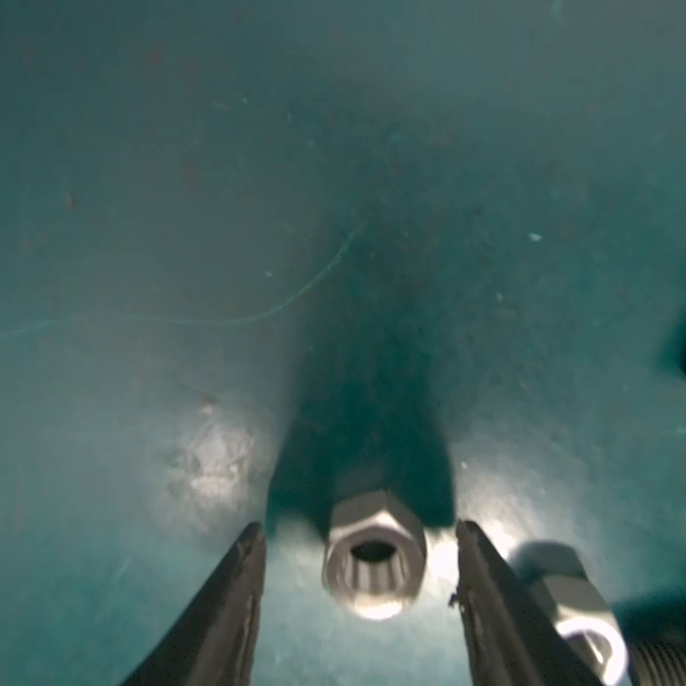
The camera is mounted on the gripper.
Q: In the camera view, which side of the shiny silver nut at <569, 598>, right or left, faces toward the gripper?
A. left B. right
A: A
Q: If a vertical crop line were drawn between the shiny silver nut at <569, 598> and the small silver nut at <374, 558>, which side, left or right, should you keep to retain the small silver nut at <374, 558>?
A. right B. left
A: B
